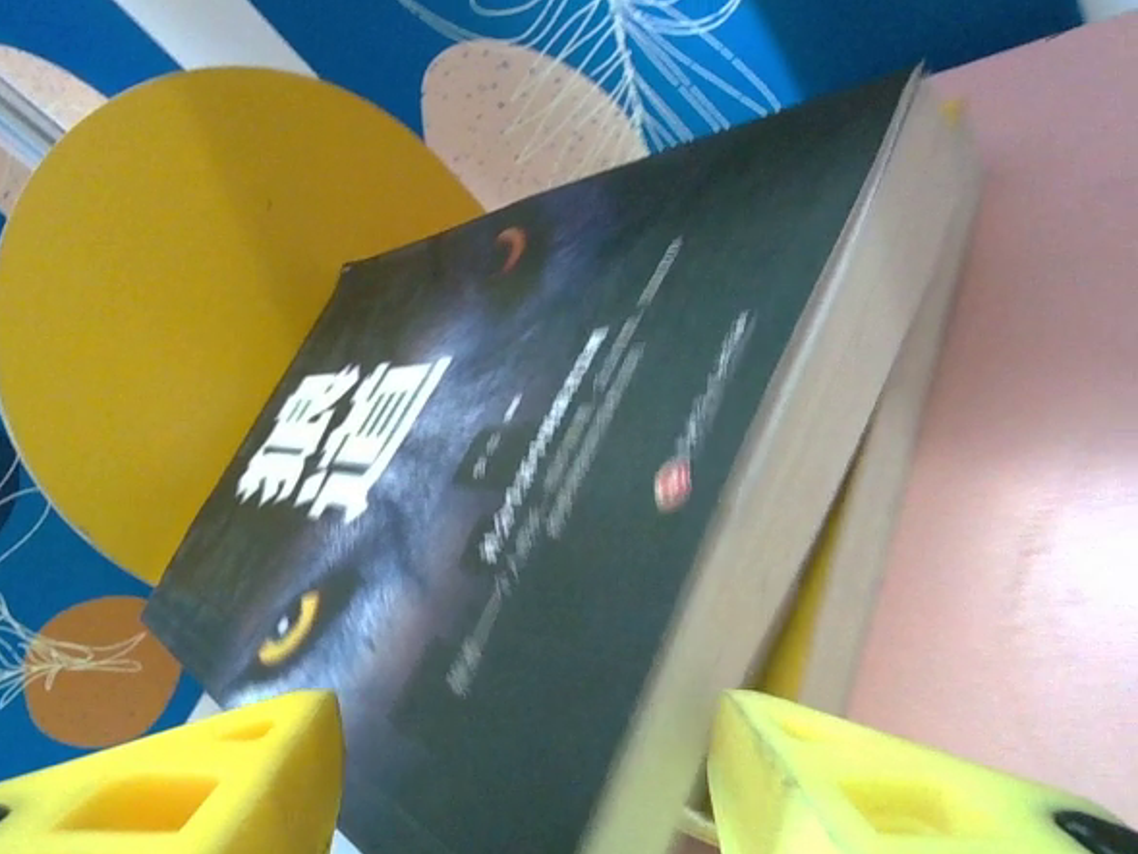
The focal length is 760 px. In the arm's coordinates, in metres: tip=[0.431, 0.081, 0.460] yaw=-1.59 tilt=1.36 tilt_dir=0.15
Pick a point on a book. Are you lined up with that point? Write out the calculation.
Book: at (516, 512)
Spot straight below the gripper: (691, 832)
Offset right in the picture ≈ -0.007 m
Offset up in the picture ≈ 0.045 m
Picture right, in the arm's axes = (cos(yaw), sin(yaw)) = (cos(-1.59), sin(-1.59)) = (-0.019, -1.000)
Picture up, in the arm's axes = (-sin(yaw), cos(yaw)) = (1.000, -0.019)
Move = offset right × picture right + offset up × picture up = -0.007 × (-0.019, -1.000) + 0.045 × (1.000, -0.019) = (0.045, 0.006) m
Goal = tip + move = (0.431, 0.081) + (0.045, 0.006) = (0.476, 0.087) m
Length of the move = √(0.045² + 0.006²) = 0.045 m
Lined up (within 0.02 m)? 0.045 ≥ 0.02, so no
